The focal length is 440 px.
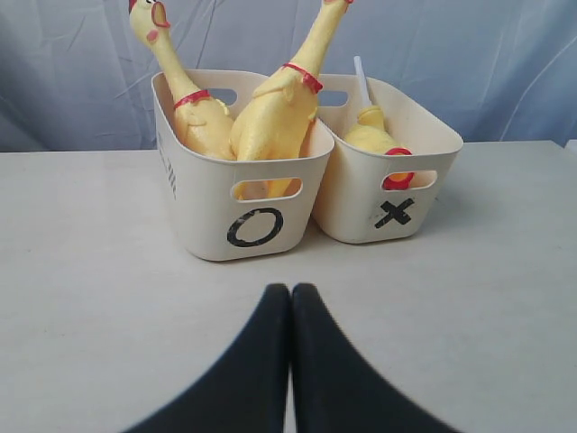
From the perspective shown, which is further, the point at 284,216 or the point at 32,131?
the point at 32,131

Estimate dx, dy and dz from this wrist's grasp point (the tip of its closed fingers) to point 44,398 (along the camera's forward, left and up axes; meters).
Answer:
(0.240, 0.197, -0.130)

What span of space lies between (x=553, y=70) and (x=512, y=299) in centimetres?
71.4

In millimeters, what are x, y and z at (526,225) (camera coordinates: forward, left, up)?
(693, -369, -46)

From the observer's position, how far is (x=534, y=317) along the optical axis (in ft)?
1.73

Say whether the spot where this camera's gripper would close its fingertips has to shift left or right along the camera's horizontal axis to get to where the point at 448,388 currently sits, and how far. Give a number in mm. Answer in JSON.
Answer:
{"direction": "right", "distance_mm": 152}

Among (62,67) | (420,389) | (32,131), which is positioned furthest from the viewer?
(32,131)

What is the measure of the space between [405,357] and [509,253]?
27.4 cm

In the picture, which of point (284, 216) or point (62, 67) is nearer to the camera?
point (284, 216)

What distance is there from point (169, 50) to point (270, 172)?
0.790 feet

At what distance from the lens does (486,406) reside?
0.42 metres

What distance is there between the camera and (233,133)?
51.7 centimetres

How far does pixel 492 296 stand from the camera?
0.55 meters

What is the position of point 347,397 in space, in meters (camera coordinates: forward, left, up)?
(0.067, -0.009, -0.030)

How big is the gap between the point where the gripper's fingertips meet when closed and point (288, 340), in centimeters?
2.7

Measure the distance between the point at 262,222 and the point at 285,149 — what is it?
0.09 metres

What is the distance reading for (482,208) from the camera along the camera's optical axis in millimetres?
716

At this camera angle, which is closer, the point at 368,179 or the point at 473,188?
the point at 368,179

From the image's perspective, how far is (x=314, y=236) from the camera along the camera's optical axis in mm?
585

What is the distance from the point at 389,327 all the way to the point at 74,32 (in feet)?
2.11

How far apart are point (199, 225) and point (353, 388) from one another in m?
0.42

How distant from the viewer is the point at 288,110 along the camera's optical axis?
504 millimetres

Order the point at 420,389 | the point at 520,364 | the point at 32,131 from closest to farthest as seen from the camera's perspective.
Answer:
the point at 420,389
the point at 520,364
the point at 32,131

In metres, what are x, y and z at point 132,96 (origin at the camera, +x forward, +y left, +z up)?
(0.794, 0.277, 0.176)

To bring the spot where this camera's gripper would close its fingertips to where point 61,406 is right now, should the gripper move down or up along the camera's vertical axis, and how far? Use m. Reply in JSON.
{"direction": "down", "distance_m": 0.136}

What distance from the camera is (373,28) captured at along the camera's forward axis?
83.8cm

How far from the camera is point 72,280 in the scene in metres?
0.46
